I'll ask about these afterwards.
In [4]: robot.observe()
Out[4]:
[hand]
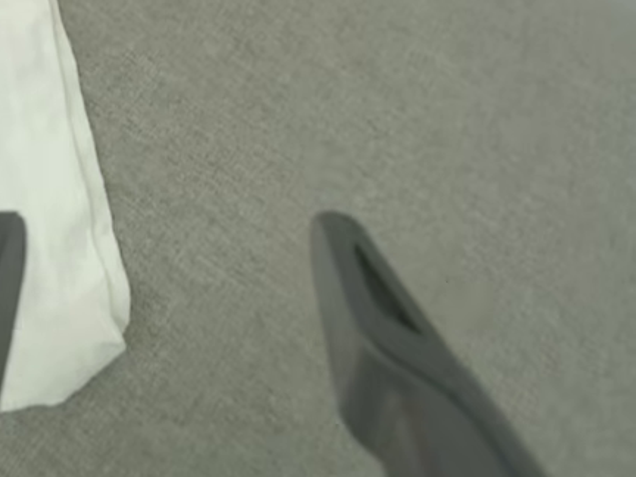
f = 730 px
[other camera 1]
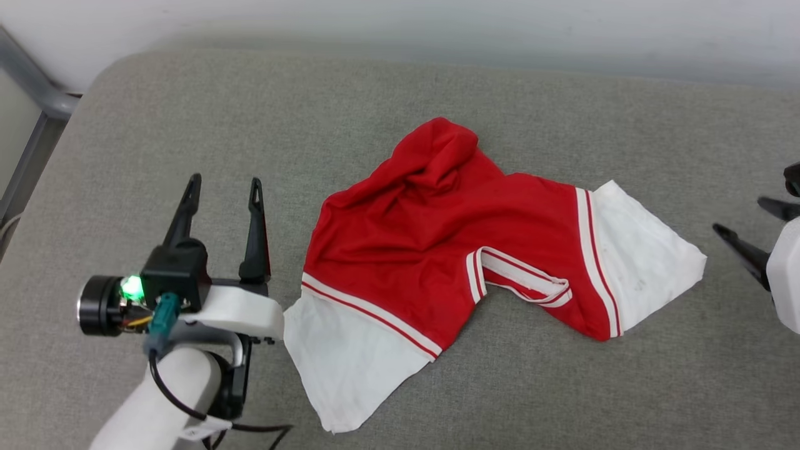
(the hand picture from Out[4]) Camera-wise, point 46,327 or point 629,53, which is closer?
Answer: point 46,327
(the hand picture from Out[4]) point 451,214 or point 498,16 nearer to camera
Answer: point 451,214
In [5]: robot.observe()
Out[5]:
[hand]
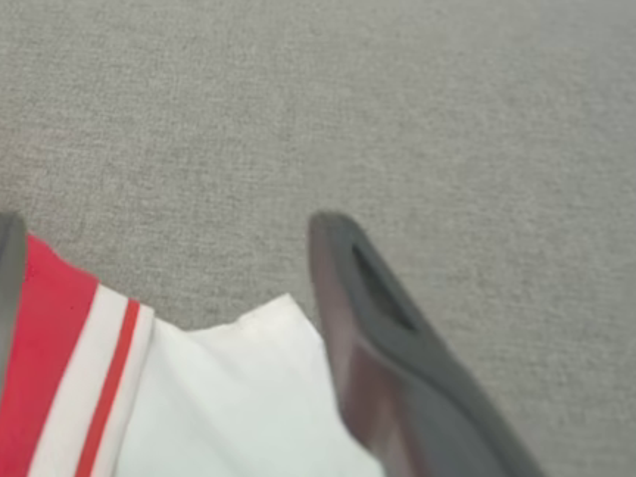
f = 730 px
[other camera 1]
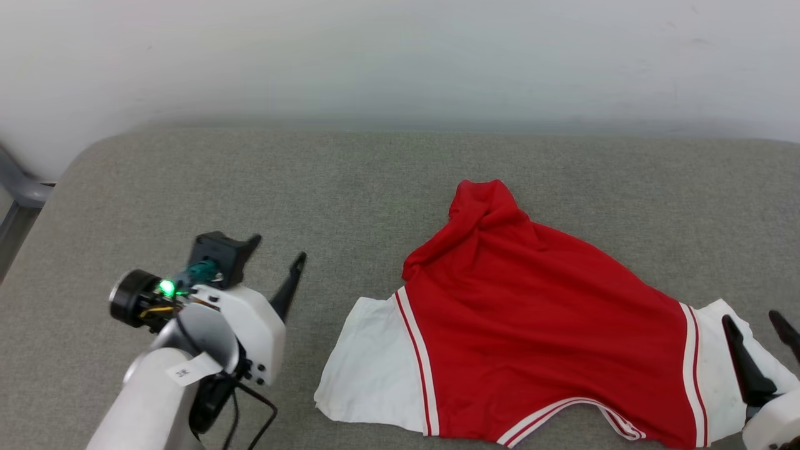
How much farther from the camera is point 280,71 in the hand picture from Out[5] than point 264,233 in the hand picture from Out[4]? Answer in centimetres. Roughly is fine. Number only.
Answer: 8
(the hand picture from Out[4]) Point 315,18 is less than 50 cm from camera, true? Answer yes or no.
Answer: Yes
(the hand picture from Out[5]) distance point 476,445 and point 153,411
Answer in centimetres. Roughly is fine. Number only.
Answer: 12
